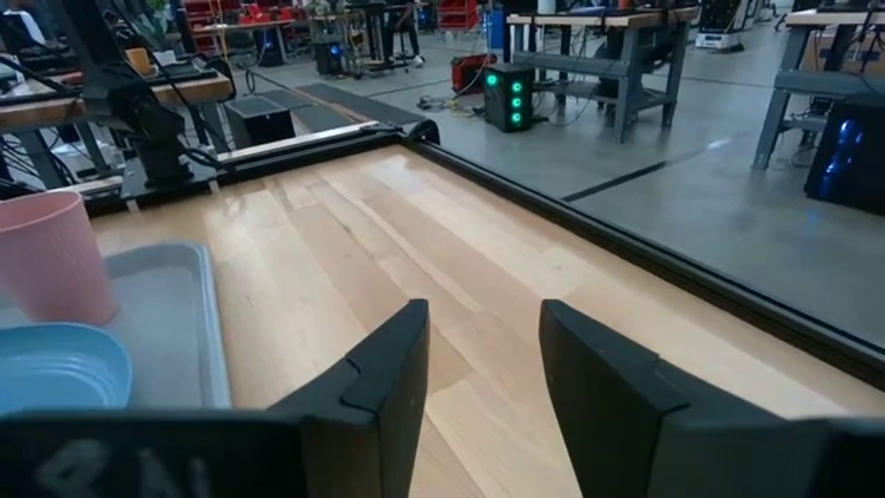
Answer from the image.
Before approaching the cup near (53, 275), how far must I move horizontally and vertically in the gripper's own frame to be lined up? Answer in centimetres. left: 31.6 centimetres, then down: 8.7 centimetres
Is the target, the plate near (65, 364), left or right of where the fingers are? left
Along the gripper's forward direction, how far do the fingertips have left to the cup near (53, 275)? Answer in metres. approximately 0.215 metres
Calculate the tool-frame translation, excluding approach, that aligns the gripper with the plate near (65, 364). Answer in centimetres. left: 29.3 centimetres, then down: 14.3 centimetres
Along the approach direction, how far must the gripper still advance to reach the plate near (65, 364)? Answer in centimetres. approximately 17.8 centimetres
